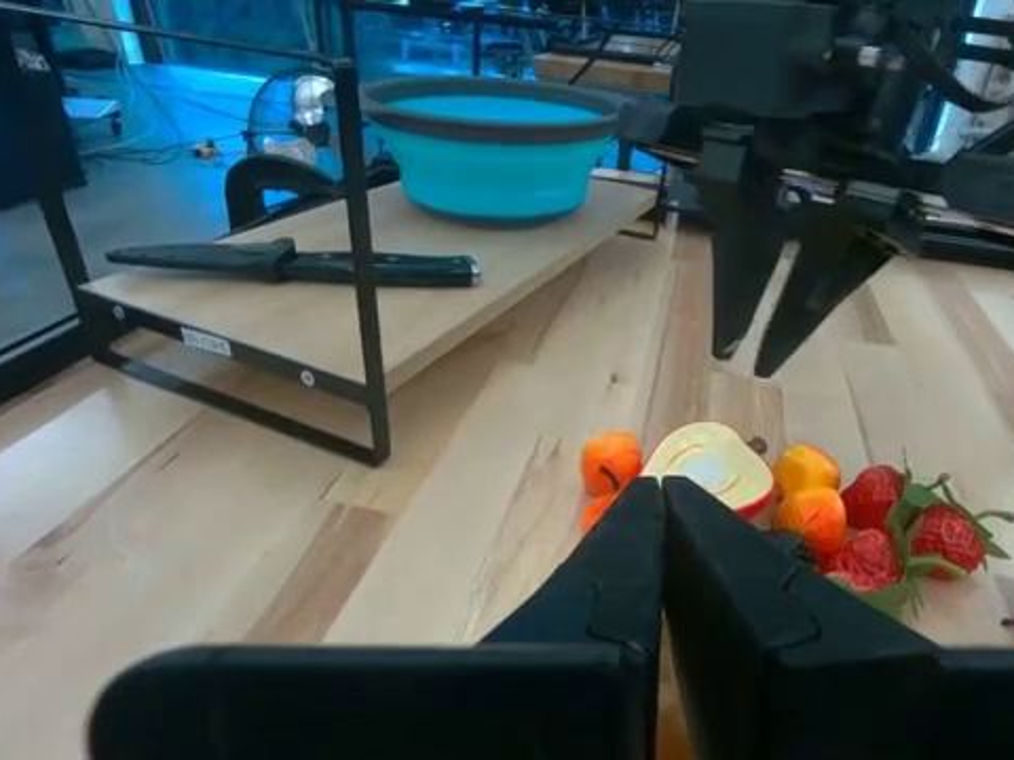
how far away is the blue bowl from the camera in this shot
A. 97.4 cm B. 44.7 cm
B

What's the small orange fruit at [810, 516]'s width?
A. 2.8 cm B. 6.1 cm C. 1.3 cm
A

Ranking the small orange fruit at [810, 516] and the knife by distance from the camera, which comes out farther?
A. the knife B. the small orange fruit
A

